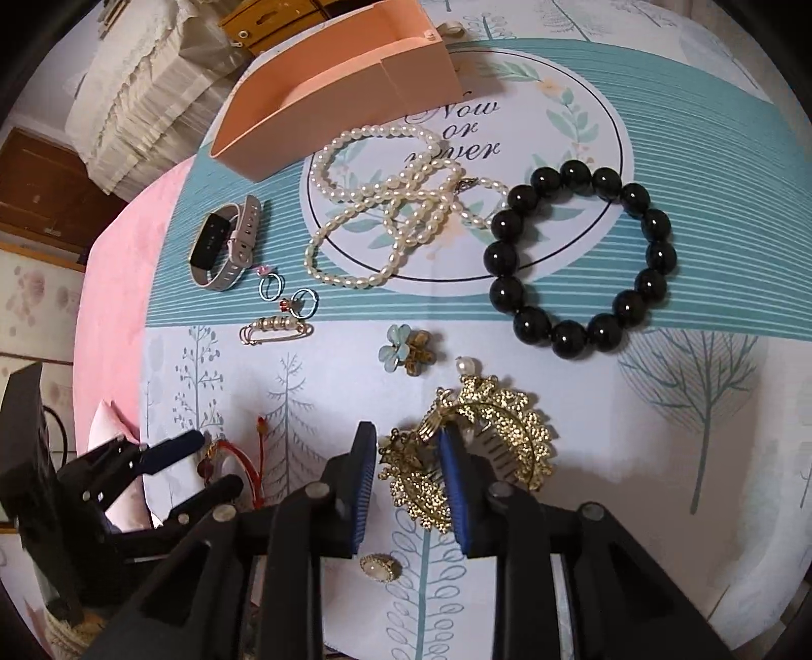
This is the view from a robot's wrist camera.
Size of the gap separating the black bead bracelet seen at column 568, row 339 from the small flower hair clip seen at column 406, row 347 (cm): 3.1 centimeters
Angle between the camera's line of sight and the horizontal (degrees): 67 deg
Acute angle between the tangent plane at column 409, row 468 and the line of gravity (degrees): 80 deg
